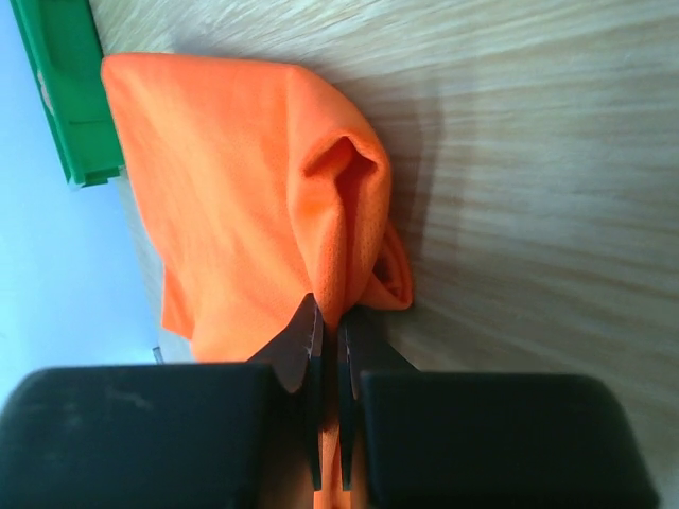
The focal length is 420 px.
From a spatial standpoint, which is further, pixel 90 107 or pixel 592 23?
pixel 90 107

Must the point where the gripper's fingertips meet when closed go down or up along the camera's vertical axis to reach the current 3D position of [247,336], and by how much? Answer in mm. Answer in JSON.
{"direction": "down", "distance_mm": 22}

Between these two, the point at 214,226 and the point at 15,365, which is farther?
the point at 15,365

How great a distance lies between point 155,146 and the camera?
225mm

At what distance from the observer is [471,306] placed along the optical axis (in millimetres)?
112

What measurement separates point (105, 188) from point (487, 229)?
0.750m

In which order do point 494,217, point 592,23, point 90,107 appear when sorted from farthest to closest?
point 90,107 > point 494,217 > point 592,23

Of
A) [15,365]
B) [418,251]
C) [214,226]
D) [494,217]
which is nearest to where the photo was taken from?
[494,217]

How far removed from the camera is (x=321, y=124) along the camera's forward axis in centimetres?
11.3

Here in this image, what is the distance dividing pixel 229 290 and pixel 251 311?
0.068ft

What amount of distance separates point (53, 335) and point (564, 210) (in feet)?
2.761

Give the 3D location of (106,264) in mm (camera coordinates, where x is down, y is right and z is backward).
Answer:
(19, -415, -730)

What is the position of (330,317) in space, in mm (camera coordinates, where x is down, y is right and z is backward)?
(17, -3, -114)

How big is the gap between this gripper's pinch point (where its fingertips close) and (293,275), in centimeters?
2.3

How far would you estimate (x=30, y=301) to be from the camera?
67.9cm

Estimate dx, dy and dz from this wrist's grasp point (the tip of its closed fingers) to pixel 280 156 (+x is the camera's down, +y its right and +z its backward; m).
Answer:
(-0.054, -0.019, -0.004)

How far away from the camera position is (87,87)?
434 millimetres

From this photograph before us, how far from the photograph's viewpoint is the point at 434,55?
10.0 cm

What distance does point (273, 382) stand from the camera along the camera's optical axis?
40 millimetres

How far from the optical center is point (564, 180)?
3.26 inches

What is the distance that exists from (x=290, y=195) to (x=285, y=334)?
0.142ft

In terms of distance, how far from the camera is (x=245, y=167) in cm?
16.7

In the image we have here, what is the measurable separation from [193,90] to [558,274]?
16.1 cm

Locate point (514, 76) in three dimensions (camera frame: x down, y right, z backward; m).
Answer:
(-0.037, 0.036, -0.086)

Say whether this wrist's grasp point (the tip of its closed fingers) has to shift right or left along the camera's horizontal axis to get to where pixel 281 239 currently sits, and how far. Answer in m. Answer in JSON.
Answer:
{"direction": "left", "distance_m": 0.021}

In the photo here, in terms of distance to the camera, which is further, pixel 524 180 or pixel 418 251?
pixel 418 251

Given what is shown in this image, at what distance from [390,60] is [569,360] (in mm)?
87
